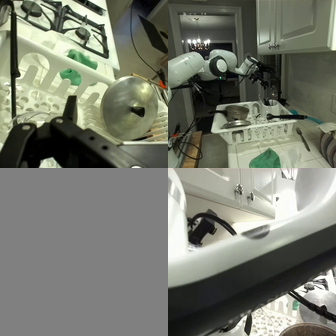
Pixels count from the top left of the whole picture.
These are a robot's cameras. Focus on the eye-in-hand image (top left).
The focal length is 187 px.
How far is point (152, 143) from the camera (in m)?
0.10
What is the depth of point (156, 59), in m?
3.24
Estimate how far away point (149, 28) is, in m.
4.36
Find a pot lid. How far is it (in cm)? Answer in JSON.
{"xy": [122, 103], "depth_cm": 45.4}
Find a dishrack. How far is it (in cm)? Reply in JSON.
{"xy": [53, 59], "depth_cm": 39.9}
